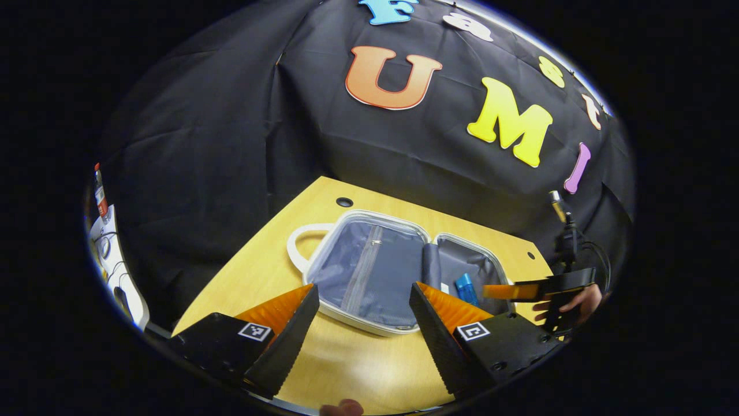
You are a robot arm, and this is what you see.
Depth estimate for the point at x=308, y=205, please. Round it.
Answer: The point at x=308, y=205 appears at a camera distance of 0.49 metres.
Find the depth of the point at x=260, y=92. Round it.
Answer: Measured from the camera, the point at x=260, y=92 is 0.44 metres away.
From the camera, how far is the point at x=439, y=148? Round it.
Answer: The range from the camera to the point at x=439, y=148 is 0.56 metres.
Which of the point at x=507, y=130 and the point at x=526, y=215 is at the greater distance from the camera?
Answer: Comparing the point at x=526, y=215 and the point at x=507, y=130, the more distant object is the point at x=526, y=215.
